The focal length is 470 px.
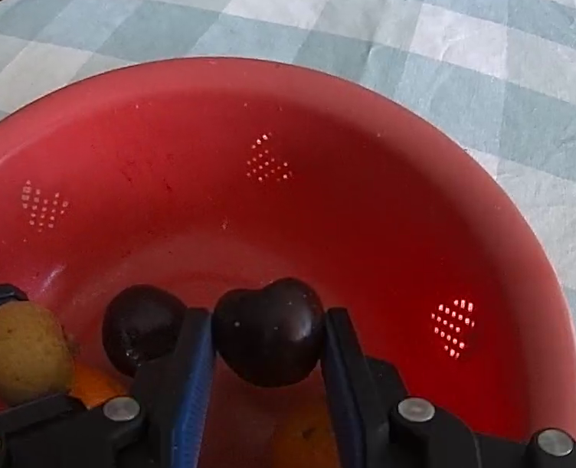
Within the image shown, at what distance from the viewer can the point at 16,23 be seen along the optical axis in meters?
0.252

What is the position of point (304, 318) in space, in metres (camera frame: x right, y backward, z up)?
(0.004, -0.113, -0.021)

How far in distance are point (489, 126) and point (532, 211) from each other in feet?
0.154

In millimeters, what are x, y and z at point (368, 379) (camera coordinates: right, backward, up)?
(17, -93, -30)

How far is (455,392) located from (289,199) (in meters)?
0.081

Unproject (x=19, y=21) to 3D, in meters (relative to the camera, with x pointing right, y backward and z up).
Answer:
(-0.178, -0.252, 0.139)

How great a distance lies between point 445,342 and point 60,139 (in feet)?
0.441

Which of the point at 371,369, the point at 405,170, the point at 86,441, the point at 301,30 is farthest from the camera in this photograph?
the point at 301,30

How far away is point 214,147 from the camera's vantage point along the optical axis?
15.2 centimetres

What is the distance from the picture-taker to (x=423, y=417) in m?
0.079

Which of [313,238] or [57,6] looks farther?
[57,6]

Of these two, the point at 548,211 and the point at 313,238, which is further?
the point at 548,211

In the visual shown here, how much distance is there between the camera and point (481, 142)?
7.69 inches

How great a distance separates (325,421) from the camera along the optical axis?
113 mm

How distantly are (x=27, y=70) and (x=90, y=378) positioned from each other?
0.194 m

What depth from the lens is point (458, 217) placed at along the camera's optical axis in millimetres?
118

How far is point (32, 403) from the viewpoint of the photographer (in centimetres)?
8.9

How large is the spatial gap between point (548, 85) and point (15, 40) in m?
0.316

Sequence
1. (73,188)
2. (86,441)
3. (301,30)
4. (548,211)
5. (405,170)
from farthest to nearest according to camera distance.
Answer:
(301,30) → (548,211) → (73,188) → (405,170) → (86,441)

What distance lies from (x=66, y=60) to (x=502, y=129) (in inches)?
9.14

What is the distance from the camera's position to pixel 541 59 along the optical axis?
22.5cm

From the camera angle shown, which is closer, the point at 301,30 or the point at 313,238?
the point at 313,238

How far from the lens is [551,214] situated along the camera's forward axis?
176 millimetres
